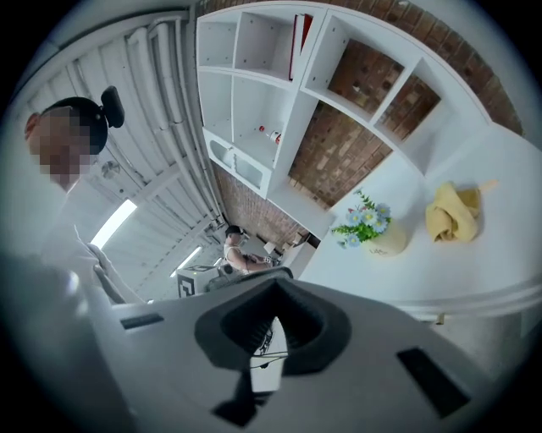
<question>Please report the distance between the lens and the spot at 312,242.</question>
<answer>The spot at 312,242 sits about 1529 mm away.</answer>
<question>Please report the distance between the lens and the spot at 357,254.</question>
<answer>The spot at 357,254 sits about 413 mm away.</answer>
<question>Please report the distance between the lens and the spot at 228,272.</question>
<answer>The spot at 228,272 sits about 214 mm away.</answer>
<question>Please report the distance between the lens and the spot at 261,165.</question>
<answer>The spot at 261,165 sits about 693 mm away.</answer>
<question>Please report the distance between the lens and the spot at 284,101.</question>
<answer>The spot at 284,101 sits about 582 mm away.</answer>
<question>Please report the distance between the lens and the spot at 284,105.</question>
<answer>The spot at 284,105 sits about 599 mm away.</answer>
